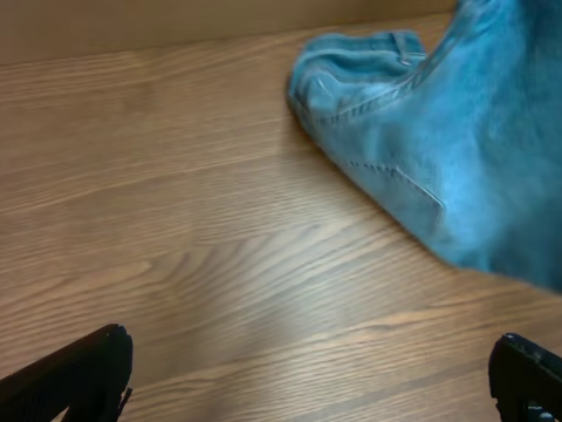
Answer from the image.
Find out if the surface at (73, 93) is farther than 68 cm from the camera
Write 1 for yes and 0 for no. 0
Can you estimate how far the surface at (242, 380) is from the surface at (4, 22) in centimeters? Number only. 43.1
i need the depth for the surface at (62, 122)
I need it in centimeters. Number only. 45.2
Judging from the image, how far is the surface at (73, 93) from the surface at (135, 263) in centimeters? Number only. 21.4
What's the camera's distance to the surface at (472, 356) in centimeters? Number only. 41.5
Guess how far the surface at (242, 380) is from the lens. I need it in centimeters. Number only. 39.8
